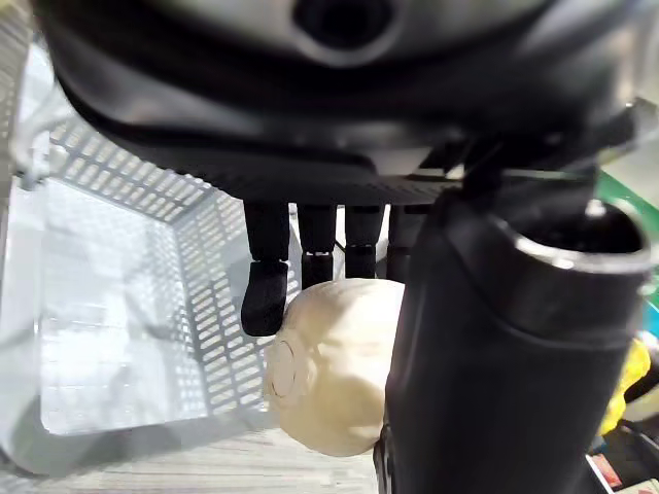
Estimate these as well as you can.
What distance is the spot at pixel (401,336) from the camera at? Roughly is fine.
7 centimeters
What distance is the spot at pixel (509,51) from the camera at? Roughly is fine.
4 centimeters
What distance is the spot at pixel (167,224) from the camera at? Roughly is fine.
49 centimeters
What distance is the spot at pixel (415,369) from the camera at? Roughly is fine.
6 centimeters
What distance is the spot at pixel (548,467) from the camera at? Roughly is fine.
5 centimeters
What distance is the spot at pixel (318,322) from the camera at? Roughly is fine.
10 centimeters
